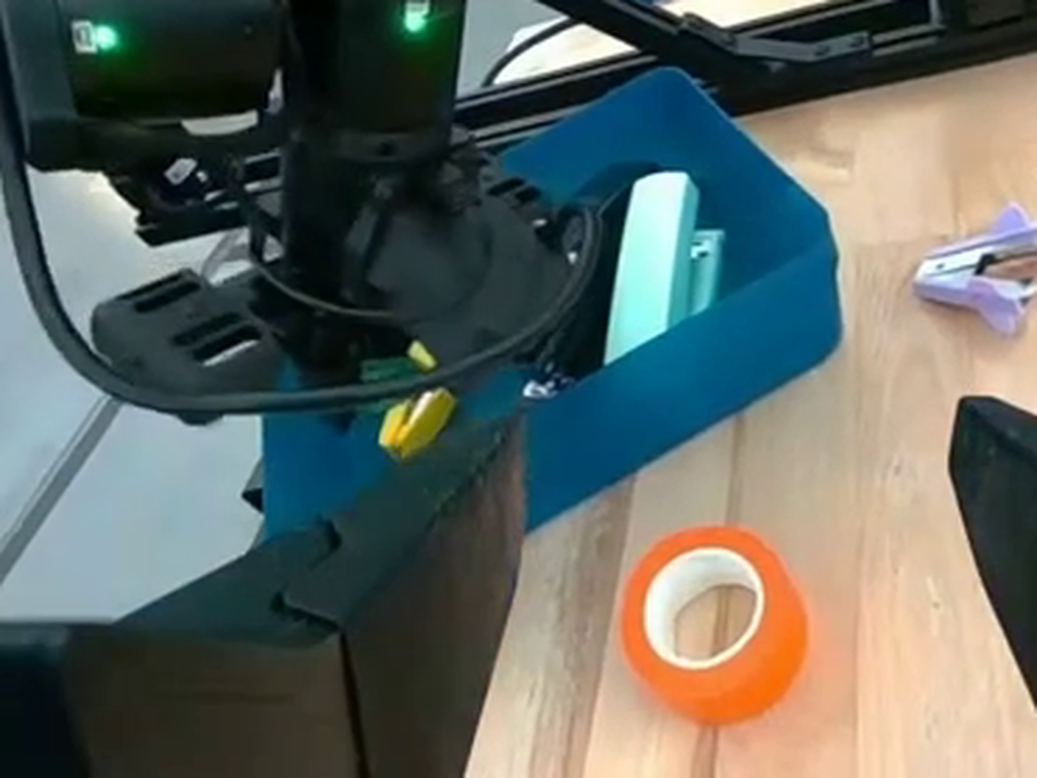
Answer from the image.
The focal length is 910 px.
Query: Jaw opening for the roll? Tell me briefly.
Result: The roll measures 6.6 centimeters across.
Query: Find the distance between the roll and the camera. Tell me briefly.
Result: The roll sits 28.8 centimeters from the camera.
